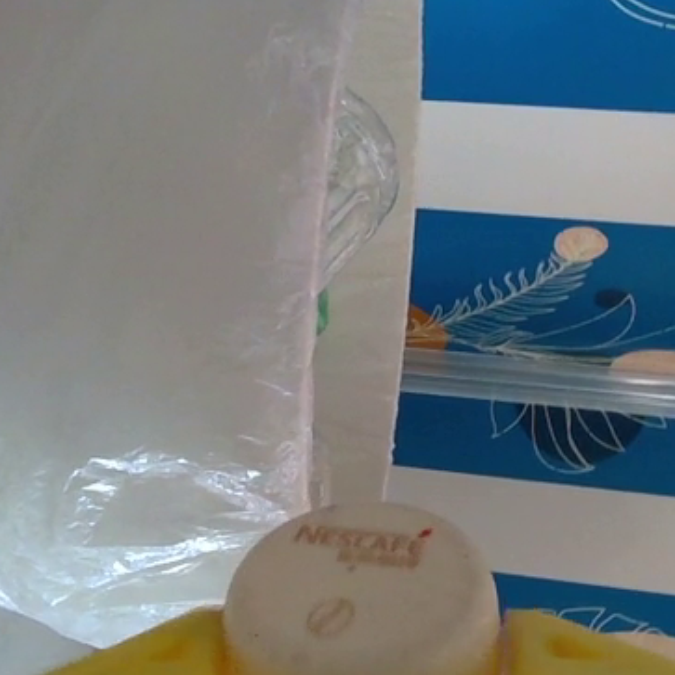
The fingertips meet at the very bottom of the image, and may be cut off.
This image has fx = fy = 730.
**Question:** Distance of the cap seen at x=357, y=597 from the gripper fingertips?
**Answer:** Looks like 12 mm.

